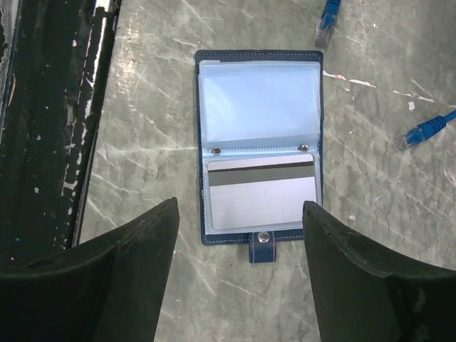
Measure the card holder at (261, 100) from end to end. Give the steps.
Real size ≈ 17.1 cm
Endpoints: (258, 50), (258, 262)
Size in pixels = 262 − 50 = 212 px
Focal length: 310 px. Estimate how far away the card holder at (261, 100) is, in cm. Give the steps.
Distance = focal length × real size ÷ size in pixels = 310 × 17.1 ÷ 212 = 25.0 cm
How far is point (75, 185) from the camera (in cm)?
24.5
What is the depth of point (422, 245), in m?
0.283
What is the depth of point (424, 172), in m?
0.277
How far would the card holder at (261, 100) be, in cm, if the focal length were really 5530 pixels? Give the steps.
Distance = focal length × real size ÷ size in pixels = 5530 × 17.1 ÷ 212 = 446.1 cm
